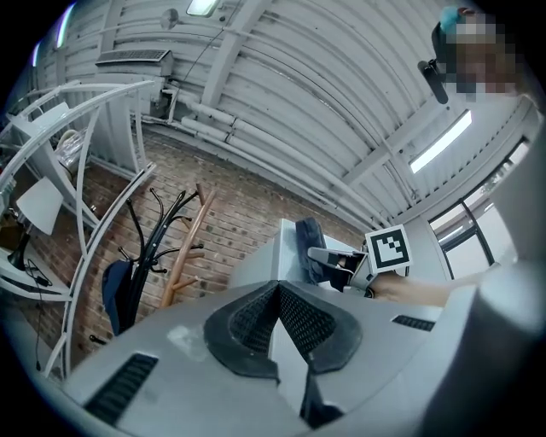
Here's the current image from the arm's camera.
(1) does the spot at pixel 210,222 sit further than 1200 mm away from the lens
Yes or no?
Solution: No
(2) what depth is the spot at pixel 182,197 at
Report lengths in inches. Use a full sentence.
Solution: Along the camera's viewing axis, the spot at pixel 182,197 is 22.3 in out.
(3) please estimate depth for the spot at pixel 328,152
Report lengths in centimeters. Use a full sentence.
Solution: The spot at pixel 328,152 has a depth from the camera of 144.7 cm.
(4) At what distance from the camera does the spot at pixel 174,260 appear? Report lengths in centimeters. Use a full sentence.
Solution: The distance between the lens and the spot at pixel 174,260 is 60.7 cm.
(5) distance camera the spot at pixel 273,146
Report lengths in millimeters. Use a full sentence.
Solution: From the lens, the spot at pixel 273,146 is about 1074 mm away.
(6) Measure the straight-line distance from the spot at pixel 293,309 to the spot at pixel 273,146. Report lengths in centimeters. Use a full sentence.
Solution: A straight line from the spot at pixel 293,309 to the spot at pixel 273,146 would be 122.2 cm long.
